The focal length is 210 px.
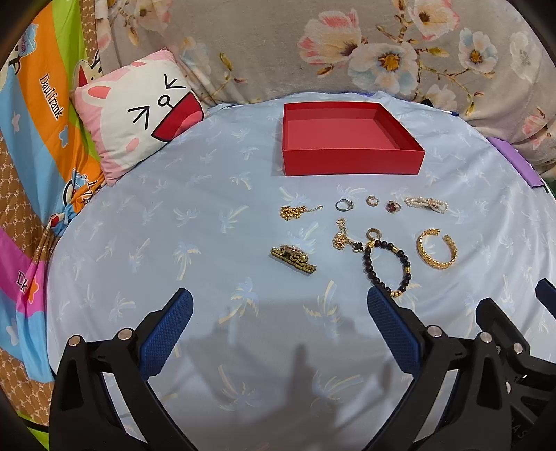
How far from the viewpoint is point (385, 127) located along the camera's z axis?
1.370 feet

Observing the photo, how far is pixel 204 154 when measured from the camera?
1.407 feet

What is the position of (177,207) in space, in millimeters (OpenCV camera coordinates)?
(-164, -28, 320)

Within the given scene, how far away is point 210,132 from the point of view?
1.630 feet

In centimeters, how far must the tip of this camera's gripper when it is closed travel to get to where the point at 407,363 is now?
9.0

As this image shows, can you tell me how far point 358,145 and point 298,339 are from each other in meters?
0.365

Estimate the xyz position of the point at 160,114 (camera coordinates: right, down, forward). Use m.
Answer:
(-0.311, -0.292, 0.445)

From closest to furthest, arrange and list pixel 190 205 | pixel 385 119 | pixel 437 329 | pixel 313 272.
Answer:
pixel 437 329 → pixel 313 272 → pixel 190 205 → pixel 385 119

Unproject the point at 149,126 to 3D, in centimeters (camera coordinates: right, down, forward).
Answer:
(-33.1, -25.6, 43.6)

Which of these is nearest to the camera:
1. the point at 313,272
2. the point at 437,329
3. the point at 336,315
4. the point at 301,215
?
the point at 437,329

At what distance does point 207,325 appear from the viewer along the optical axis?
0.193 metres

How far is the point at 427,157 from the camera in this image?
348 millimetres

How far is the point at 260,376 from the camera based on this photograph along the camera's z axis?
0.513ft

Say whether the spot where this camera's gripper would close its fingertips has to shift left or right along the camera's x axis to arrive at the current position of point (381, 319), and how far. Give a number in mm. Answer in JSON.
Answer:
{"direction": "right", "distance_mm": 52}

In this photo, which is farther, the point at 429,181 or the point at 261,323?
the point at 429,181

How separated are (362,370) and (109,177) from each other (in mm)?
635

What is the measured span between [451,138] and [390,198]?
13.47 inches

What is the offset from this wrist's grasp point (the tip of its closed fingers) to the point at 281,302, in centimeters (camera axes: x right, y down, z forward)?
(0.3, 4.3, 7.4)

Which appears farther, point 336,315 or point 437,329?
point 336,315

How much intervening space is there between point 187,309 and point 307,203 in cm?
22.6

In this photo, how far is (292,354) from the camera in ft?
0.551

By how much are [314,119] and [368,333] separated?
478 millimetres

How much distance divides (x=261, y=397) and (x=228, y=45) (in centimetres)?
73.7

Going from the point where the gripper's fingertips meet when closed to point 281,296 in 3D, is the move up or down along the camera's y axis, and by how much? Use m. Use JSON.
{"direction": "down", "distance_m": 0.038}

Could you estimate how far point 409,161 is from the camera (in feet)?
0.966

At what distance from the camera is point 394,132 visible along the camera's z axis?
1.244ft

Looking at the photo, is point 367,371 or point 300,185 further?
point 300,185
